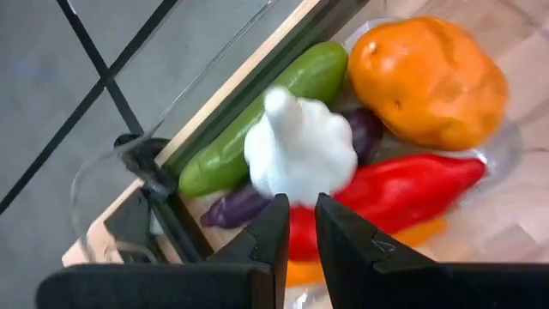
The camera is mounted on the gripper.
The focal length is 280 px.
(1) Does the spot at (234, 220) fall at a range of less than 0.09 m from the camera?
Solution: no
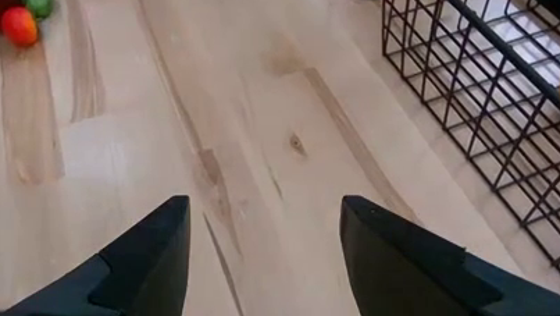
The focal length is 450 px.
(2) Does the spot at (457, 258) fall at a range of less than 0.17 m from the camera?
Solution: yes
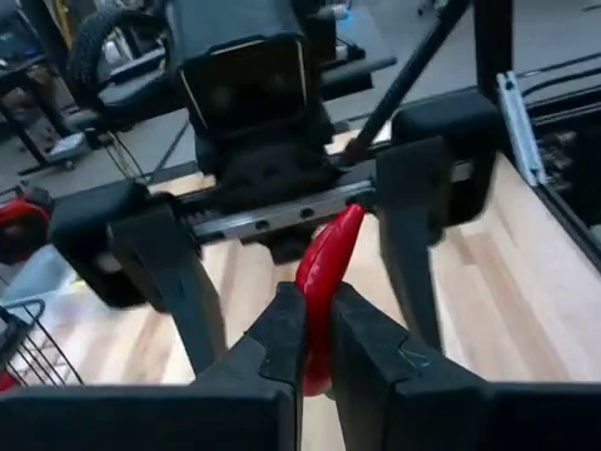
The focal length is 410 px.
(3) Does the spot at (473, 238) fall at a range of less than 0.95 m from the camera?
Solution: yes
